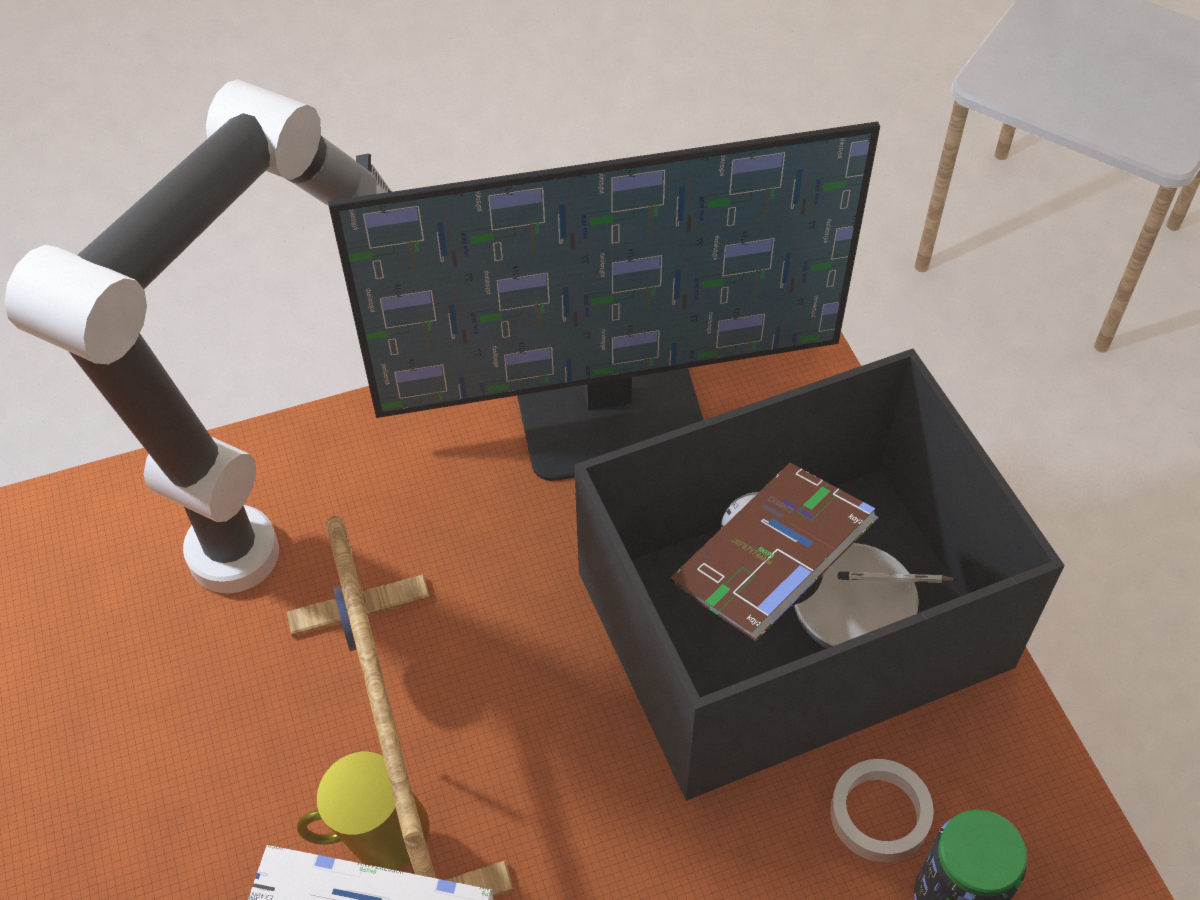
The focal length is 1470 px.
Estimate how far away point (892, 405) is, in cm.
166.6
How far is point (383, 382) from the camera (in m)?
1.686
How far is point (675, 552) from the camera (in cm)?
171.0
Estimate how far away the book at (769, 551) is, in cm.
154.6
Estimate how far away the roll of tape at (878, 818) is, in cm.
157.4
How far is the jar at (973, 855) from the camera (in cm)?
133.5
